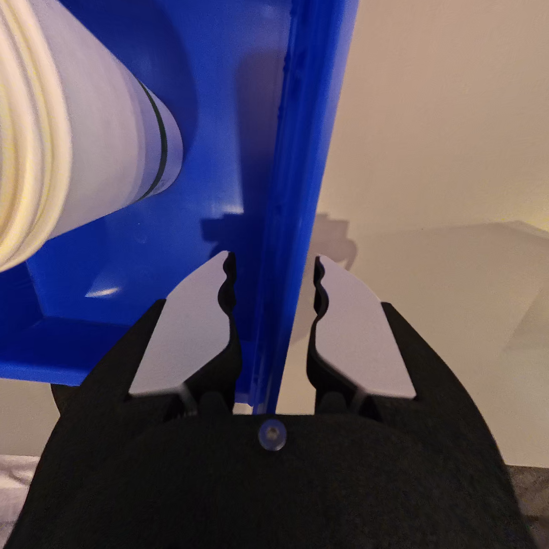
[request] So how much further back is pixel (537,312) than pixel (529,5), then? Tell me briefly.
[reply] Pixel (537,312) sits 0.08 metres further back.
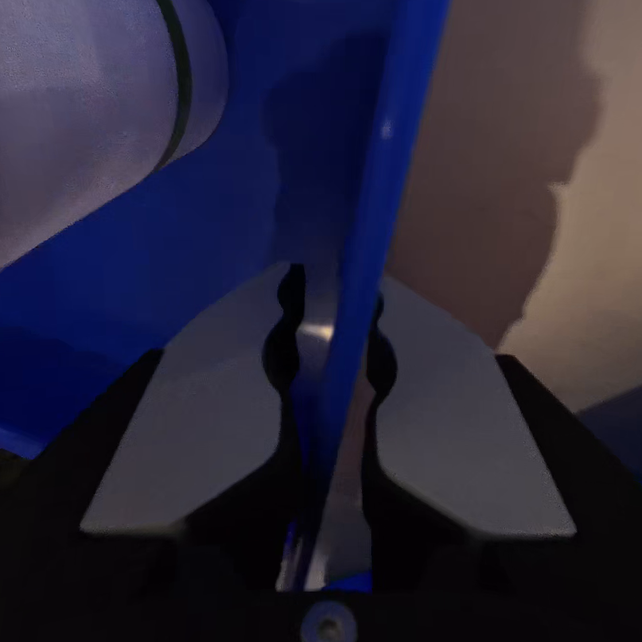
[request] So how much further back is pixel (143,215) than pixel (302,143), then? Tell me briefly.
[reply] Pixel (143,215) sits 0.03 metres further back.
